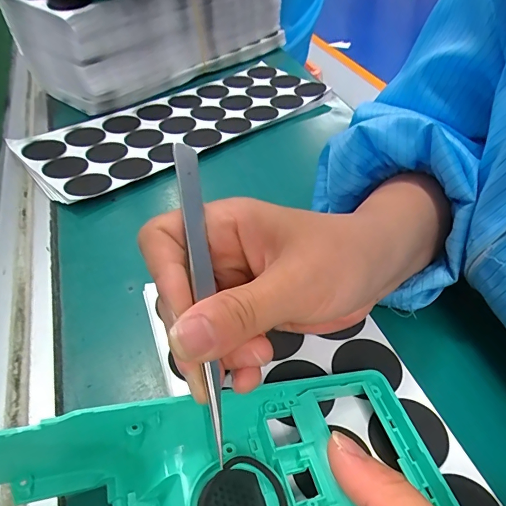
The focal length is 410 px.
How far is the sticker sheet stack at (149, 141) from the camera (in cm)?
39.8
